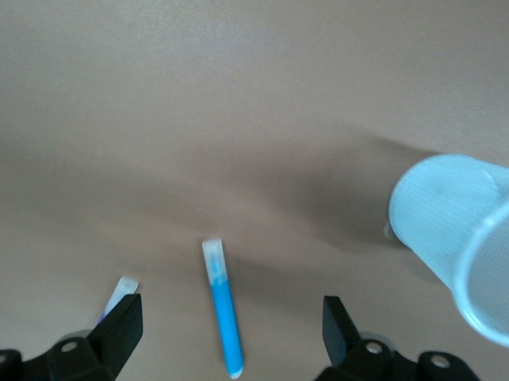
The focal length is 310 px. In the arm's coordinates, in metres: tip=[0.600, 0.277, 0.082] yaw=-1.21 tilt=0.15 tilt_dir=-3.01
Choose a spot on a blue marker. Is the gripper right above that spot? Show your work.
Blue marker: pixel (212, 246)
Where the gripper would land: (244, 241)
Offset right in the image ~ -0.024 m
Offset up in the image ~ -0.003 m
Image right, in the arm's axes = (cos(yaw), sin(yaw)) = (cos(-1.21), sin(-1.21)) = (0.353, -0.936)
Image up, in the arm's axes = (-sin(yaw), cos(yaw)) = (0.936, 0.353)
Move = offset right * image right + offset up * image up = -0.024 * (0.353, -0.936) + (-0.003) * (0.936, 0.353) = (-0.011, 0.021) m
Goal = tip + move = (0.600, 0.277) + (-0.011, 0.021) = (0.589, 0.298) m
Length of the move = sqrt((-0.011)**2 + 0.021**2) = 0.024 m
Lined up (within 0.02 m)? 0.024 >= 0.02, so no
